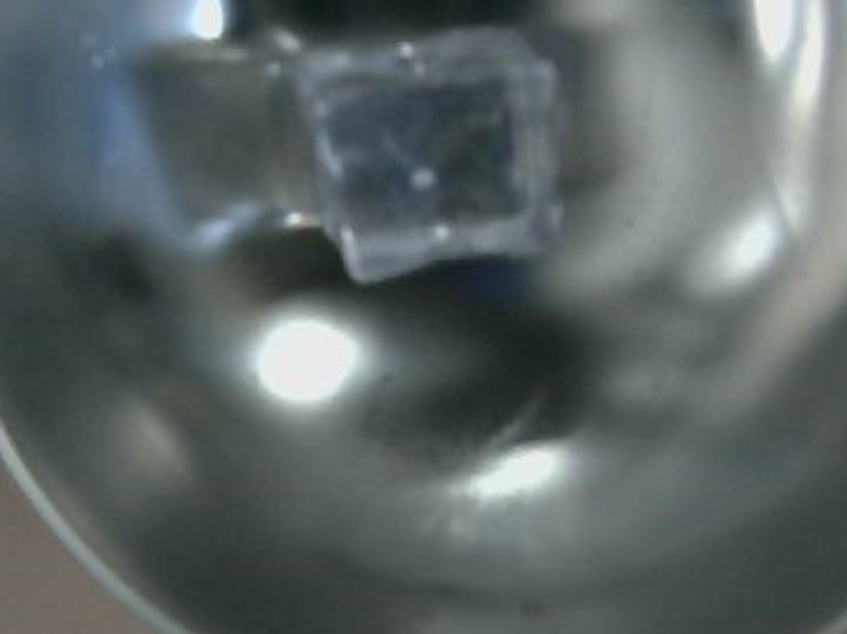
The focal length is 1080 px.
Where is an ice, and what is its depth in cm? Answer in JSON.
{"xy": [436, 129], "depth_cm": 11.2}
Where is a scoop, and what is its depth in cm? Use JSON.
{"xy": [504, 508], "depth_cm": 10.8}
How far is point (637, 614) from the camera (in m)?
0.101
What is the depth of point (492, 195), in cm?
11.3
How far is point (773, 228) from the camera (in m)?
0.107
